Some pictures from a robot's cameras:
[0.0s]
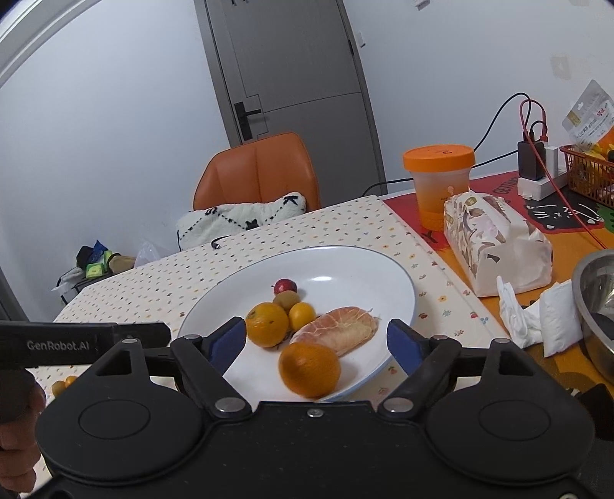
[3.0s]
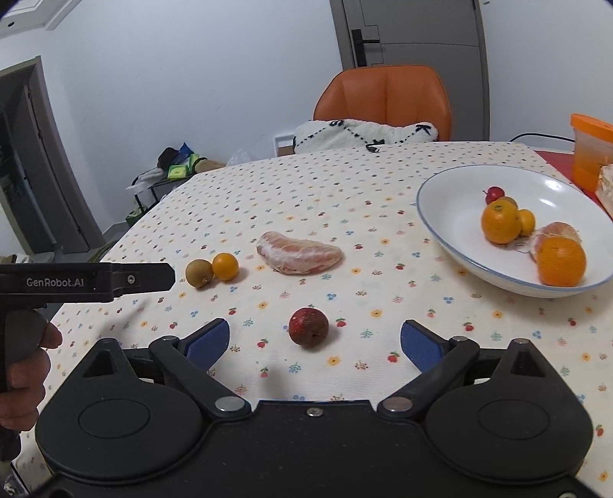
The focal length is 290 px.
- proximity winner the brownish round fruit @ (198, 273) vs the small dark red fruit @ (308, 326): small dark red fruit
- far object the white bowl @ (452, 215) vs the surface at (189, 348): white bowl @ (452, 215)
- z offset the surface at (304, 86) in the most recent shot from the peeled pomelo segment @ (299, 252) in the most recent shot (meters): 1.3
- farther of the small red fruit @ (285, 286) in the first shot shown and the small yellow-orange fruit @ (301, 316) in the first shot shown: small red fruit
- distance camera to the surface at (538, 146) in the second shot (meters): 0.9
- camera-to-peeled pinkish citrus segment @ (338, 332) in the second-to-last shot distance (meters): 0.2
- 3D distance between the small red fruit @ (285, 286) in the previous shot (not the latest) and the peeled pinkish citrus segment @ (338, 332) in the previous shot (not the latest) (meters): 0.1
